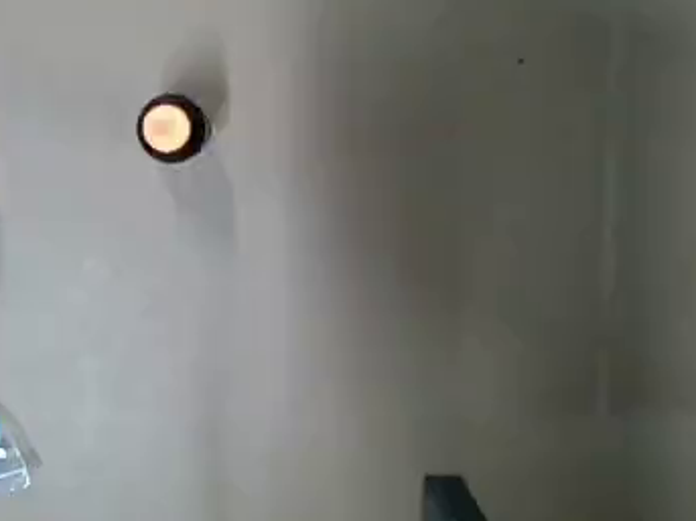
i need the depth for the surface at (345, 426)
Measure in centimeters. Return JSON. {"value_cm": 60.9}
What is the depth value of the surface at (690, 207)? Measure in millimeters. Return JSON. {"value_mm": 620}
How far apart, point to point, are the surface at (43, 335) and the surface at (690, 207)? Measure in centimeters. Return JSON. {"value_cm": 49.1}
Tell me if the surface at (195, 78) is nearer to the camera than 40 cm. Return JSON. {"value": false}
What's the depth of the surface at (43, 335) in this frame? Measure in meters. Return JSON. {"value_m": 0.567}
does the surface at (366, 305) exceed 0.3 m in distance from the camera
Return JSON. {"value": true}
